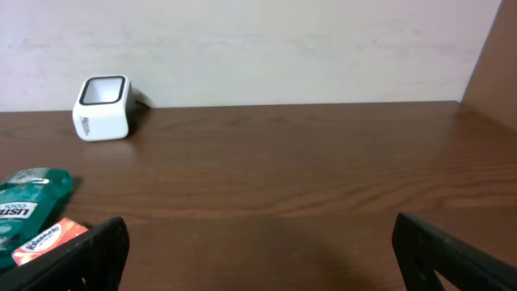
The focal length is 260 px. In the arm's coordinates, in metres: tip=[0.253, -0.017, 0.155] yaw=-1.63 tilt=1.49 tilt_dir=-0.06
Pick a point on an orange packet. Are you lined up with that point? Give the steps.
Orange packet: at (67, 229)
Where the gripper would land if lowered straight down: below the image
Offset right in the image ≈ -0.197 m
Offset up in the image ≈ 0.123 m
Image right, in the arm's axes = (cos(yaw), sin(yaw)) = (cos(-1.63), sin(-1.63)) = (-0.059, -0.998)
Image up, in the arm's axes = (-sin(yaw), cos(yaw)) = (0.998, -0.059)
Move = offset right × image right + offset up × image up = -0.197 × (-0.059, -0.998) + 0.123 × (0.998, -0.059) = (0.134, 0.189) m
Goal = tip + move = (0.253, -0.017) + (0.134, 0.189) = (0.387, 0.172) m
Length of the move = √(0.134² + 0.189²) = 0.232 m
Lined up (within 0.02 m)? 0.232 ≥ 0.02, so no
